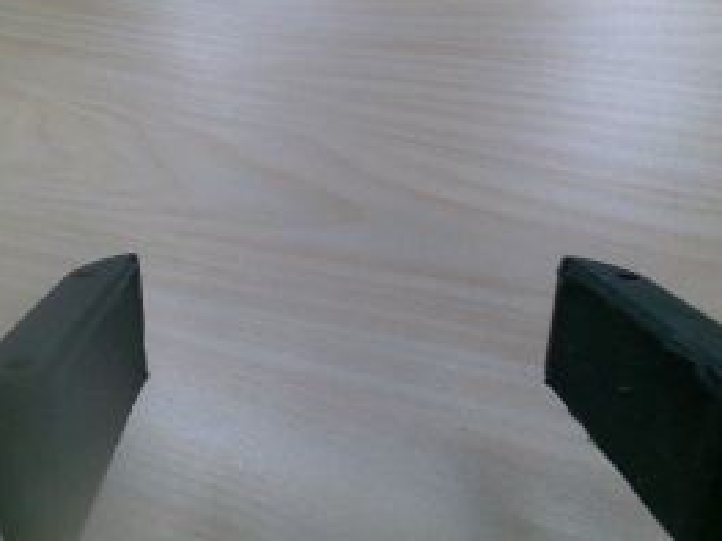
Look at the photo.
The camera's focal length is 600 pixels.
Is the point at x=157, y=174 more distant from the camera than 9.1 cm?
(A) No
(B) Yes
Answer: B
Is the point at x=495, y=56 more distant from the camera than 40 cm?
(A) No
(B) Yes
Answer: A
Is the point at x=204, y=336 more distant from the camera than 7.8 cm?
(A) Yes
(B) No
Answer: A
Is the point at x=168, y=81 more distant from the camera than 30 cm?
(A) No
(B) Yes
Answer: A
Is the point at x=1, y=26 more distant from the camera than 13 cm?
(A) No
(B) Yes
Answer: B
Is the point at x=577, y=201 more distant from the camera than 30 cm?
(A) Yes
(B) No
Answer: B
